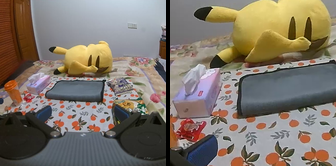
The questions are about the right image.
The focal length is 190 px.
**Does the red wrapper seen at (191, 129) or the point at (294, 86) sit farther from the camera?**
the point at (294, 86)

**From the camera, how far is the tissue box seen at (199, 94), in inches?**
17.8in

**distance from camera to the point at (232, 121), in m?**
0.438m

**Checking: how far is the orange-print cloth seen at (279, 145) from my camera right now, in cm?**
35.3cm

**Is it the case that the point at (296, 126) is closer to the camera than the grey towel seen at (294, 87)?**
yes

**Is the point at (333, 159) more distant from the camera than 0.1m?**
yes

